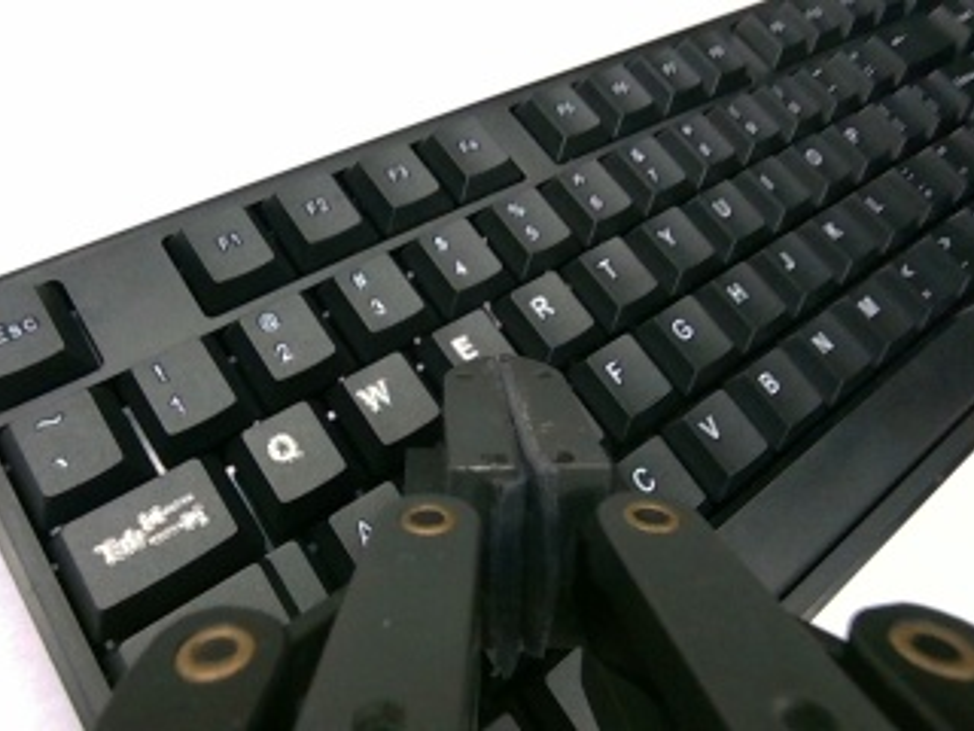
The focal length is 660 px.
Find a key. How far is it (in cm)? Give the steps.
Position in the image: (150, 546)
Endpoints: (125, 494), (181, 602)
Apparent size = √((181 - 125)² + (602 - 494)²) = 122 px
Actual size ≈ 1.8 cm
Distance = focal length × actual size / apparent size = 660 × 1.8 / 122 = 9.7 cm
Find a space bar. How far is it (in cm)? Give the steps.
Position in the image: (808, 507)
Endpoints: (844, 417), (899, 475)
Apparent size = √((899 - 844)² + (475 - 417)²) = 80 px
Actual size ≈ 1.5 cm
Distance = focal length × actual size / apparent size = 660 × 1.5 / 80 = 12.4 cm
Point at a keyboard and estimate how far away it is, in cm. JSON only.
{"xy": [652, 293], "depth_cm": 13.7}
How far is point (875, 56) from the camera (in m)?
0.20
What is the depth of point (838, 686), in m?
0.05
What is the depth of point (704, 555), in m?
0.06
